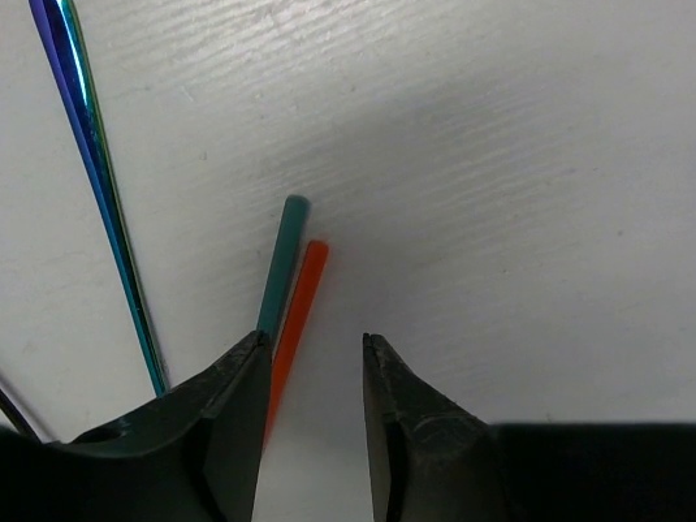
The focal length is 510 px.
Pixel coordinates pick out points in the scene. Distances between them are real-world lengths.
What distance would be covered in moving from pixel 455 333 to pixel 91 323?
129 mm

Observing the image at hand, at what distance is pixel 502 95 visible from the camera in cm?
15.3

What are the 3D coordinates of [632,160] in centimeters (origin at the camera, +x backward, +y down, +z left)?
(-15.9, -3.1, -8.7)

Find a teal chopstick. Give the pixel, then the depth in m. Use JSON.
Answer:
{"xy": [281, 261], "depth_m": 0.168}

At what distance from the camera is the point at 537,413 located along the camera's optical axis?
191mm

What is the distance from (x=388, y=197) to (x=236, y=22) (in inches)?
2.63

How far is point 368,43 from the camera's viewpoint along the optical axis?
5.82 inches

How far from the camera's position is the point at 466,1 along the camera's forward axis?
14.4cm

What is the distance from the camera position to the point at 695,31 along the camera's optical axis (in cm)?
14.7

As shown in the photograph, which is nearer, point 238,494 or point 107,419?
point 238,494

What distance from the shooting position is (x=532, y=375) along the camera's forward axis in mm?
186

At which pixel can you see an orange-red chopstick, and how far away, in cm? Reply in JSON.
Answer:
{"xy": [301, 310], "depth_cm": 17.4}

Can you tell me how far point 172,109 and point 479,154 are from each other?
0.307ft

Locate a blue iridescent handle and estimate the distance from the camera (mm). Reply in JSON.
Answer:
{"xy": [96, 164], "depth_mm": 157}

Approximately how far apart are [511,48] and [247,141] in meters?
0.081

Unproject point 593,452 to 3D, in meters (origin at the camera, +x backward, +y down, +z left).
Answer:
(-0.034, 0.013, -0.016)

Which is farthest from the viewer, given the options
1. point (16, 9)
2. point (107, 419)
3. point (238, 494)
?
point (107, 419)

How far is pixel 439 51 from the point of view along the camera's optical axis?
0.488ft

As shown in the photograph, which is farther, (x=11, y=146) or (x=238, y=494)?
(x=11, y=146)

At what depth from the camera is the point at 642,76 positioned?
151 mm
